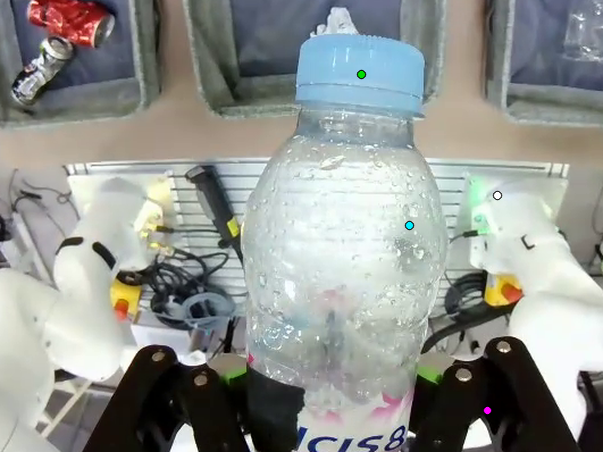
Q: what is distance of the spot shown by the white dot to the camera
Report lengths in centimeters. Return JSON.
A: {"answer_cm": 74.8}
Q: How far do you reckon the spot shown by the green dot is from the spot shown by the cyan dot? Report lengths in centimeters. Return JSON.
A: {"answer_cm": 3.7}
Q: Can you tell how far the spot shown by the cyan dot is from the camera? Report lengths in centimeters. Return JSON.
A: {"answer_cm": 9.3}
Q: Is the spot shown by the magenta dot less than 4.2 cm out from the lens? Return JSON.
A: {"answer": false}
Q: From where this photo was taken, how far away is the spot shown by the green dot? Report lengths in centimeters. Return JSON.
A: {"answer_cm": 9.0}
